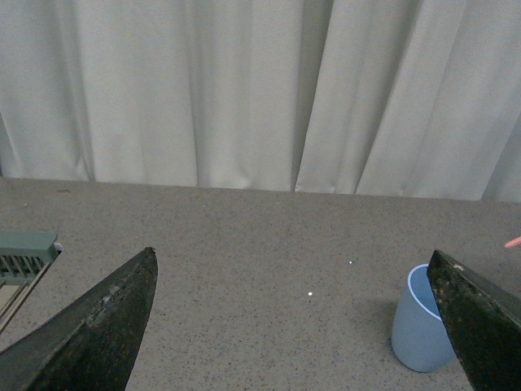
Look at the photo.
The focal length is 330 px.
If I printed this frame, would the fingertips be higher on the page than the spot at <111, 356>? Yes
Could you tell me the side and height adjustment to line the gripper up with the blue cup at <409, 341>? Right: 0.148 metres, down: 0.233 metres
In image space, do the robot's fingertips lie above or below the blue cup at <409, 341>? Above
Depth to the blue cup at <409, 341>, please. 0.341 metres
